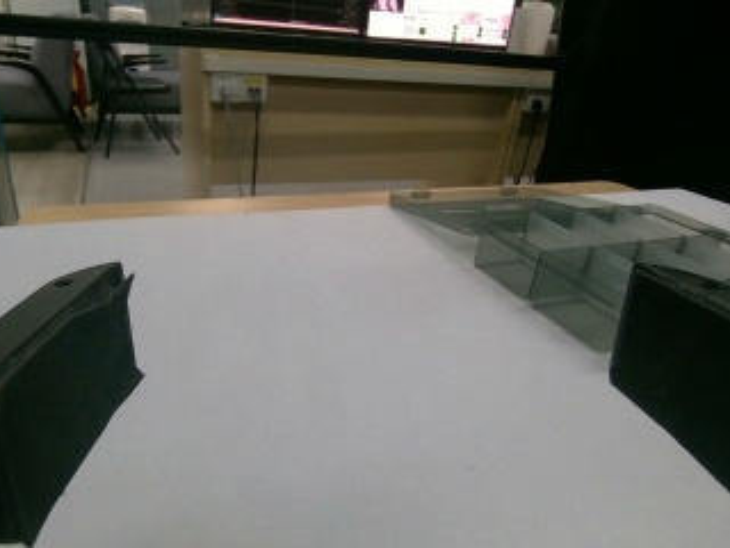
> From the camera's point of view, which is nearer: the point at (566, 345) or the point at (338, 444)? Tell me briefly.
Looks like the point at (338, 444).
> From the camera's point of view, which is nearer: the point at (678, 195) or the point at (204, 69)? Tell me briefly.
Looks like the point at (678, 195).
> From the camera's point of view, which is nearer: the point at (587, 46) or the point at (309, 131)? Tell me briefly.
Looks like the point at (587, 46).
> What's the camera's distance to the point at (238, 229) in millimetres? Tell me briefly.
Estimated at 417mm.
